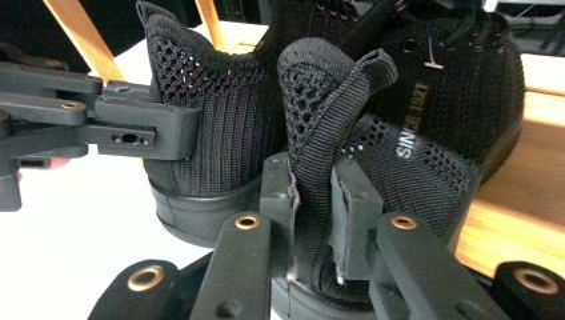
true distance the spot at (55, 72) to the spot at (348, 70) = 13.4 cm
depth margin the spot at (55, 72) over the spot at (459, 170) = 2.5 cm
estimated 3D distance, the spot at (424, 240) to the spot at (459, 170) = 5.9 cm
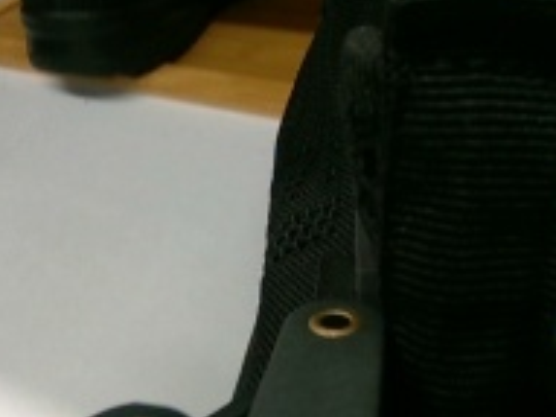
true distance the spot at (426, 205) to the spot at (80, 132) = 31.4 cm
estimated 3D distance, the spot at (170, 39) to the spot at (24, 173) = 11.2 cm
